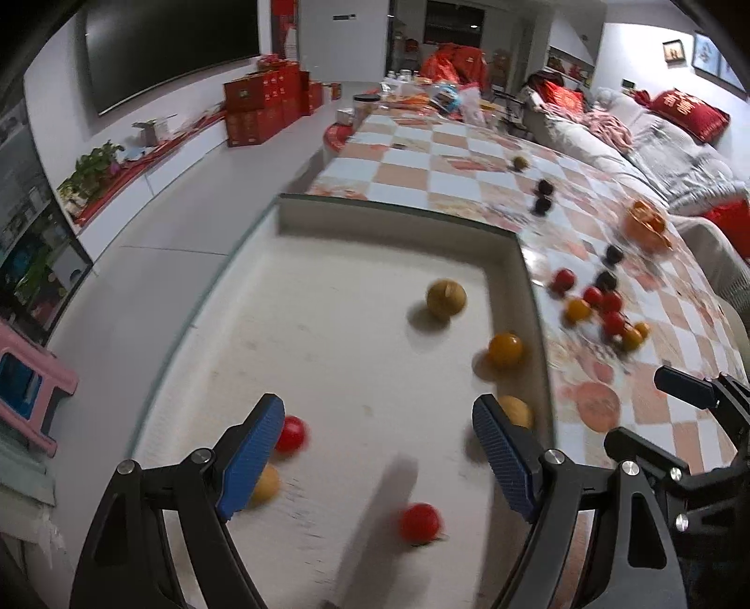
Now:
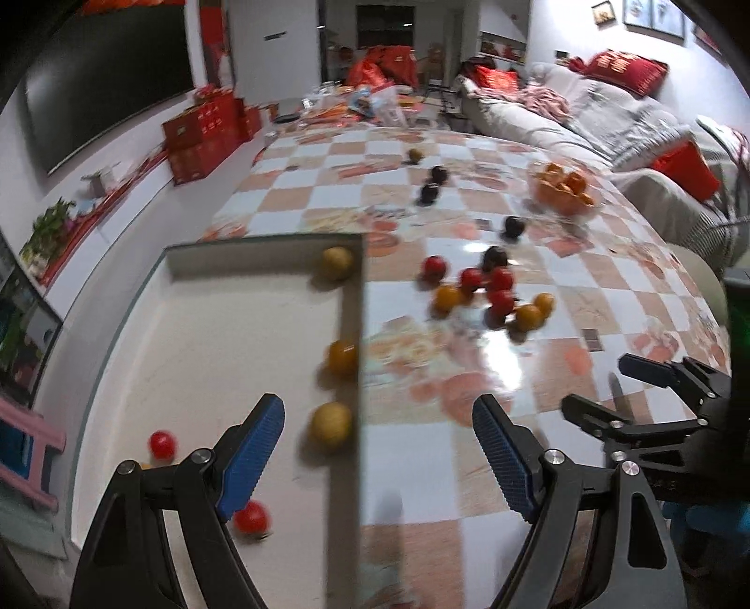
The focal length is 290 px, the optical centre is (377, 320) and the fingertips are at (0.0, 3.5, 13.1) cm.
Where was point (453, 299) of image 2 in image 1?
[583, 312]
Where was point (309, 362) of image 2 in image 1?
[464, 350]
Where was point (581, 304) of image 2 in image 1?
[661, 337]
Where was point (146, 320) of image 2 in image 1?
[243, 273]
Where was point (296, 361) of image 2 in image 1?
[450, 347]
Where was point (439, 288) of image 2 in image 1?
[569, 299]
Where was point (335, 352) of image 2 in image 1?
[502, 343]
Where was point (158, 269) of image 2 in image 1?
[269, 216]
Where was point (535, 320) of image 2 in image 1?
[638, 344]
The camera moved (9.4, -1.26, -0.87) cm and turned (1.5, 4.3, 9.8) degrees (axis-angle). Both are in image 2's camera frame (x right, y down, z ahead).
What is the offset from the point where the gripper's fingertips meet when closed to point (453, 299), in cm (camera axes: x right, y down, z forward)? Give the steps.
Match in image 1: (583, 312)
Lens distortion: too large to triangulate
Depth by eye ≈ 21.9 cm
Right of the camera ≈ 5.9 cm
Down from the camera ≈ -1.6 cm
From the fingertips = (right, down, depth) - fingertips = (5.9, -1.6, 21.9) - (0.0, 3.5, 13.1) = (5.9, -5.1, 8.8) cm
Is that point where the fingertips would close? no
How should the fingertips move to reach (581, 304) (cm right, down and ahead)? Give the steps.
Match in image 1: (661, 337)
Lens distortion: too large to triangulate
Depth by eye ≈ 23.4 cm
Right of the camera ≈ 20.1 cm
Down from the camera ≈ -1.6 cm
From the fingertips = (right, down, depth) - fingertips = (20.1, -1.6, 23.4) - (0.0, 3.5, 13.1) = (20.1, -5.1, 10.3) cm
Is that point where the fingertips would close? no
